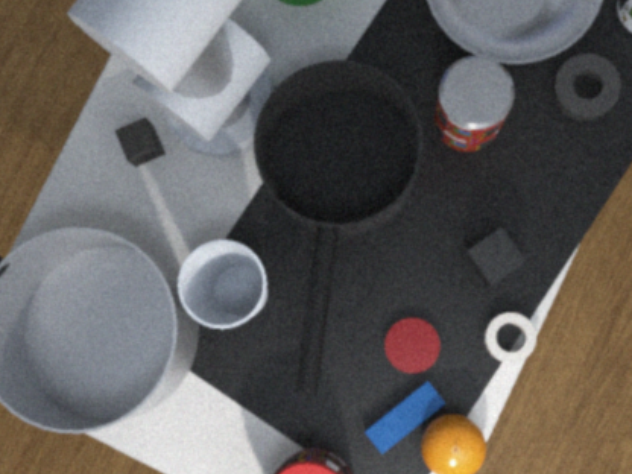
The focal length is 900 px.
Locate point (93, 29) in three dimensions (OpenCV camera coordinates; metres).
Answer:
(-0.160, -0.149, 0.664)

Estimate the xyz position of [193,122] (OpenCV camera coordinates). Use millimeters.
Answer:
(-115, -108, 865)

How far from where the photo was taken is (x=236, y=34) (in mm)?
861

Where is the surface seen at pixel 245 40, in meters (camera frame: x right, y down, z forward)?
(-0.066, -0.186, 0.865)

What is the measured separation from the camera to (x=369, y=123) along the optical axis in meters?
1.000

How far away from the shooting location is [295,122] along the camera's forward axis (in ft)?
3.304

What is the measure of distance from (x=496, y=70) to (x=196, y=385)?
457 mm

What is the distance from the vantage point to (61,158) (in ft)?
3.372

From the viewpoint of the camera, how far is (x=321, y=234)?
89.7 cm

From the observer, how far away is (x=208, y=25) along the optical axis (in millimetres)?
688

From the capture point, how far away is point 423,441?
0.920m

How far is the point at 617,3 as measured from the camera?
991mm

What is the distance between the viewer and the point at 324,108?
39.62 inches
